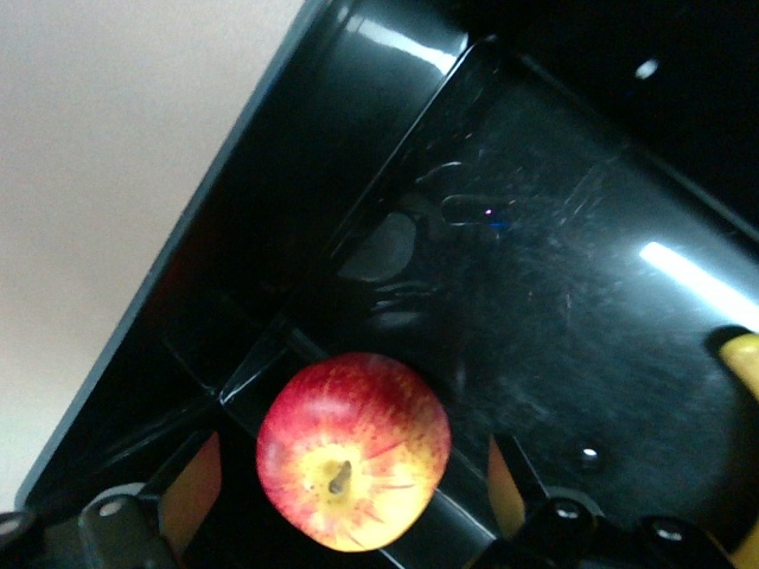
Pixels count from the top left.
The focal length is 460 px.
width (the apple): 0.06 metres
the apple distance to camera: 0.15 metres
